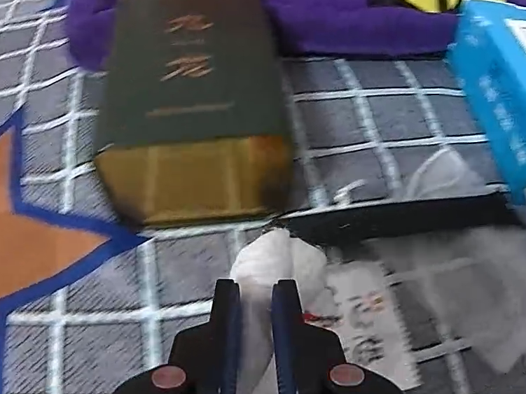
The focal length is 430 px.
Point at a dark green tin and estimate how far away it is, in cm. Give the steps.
Location: (190, 104)
Edges: (97, 110), (286, 92)
Size in pixels = sqrt((286 - 97)**2 + (110 - 92)**2) = 190 px
Actual size ~ 7.5 cm
Distance from the camera = focal length * actual size / size in pixels = 430 * 7.5 / 190 = 17.0 cm
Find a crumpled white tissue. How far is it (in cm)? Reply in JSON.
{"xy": [274, 258], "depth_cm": 13.2}
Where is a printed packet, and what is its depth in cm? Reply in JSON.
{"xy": [369, 321], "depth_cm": 17.6}
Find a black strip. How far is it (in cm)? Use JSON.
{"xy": [400, 223], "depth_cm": 19.7}
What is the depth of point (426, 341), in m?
0.171
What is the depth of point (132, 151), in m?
0.153
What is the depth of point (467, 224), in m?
0.194
